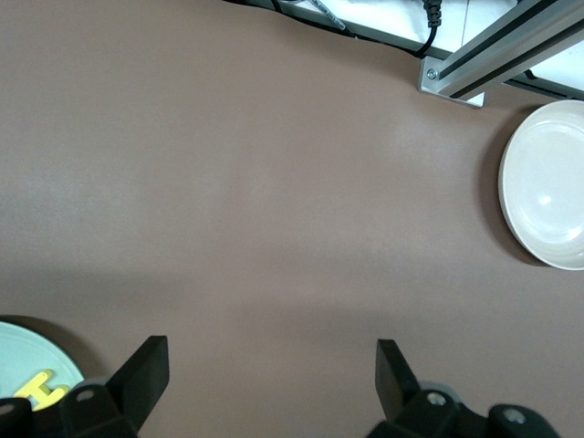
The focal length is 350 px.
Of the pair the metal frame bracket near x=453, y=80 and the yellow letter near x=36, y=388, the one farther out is the metal frame bracket.
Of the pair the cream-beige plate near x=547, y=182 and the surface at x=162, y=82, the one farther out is the cream-beige plate near x=547, y=182.
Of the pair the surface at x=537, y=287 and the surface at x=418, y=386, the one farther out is the surface at x=537, y=287.
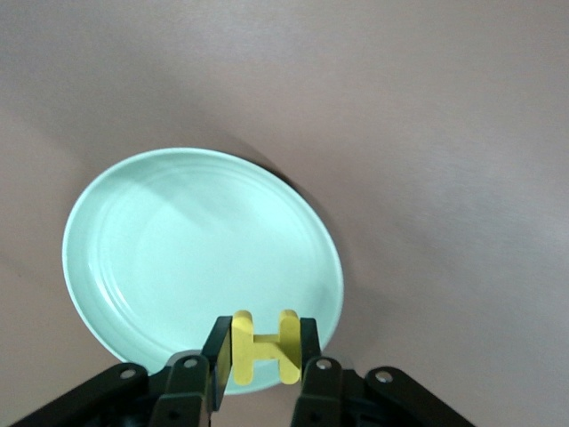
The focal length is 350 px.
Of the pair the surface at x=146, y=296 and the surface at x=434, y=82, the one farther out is the surface at x=146, y=296.
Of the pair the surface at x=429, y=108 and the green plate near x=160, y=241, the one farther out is the green plate near x=160, y=241.
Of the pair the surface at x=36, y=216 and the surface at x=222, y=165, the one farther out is the surface at x=36, y=216.
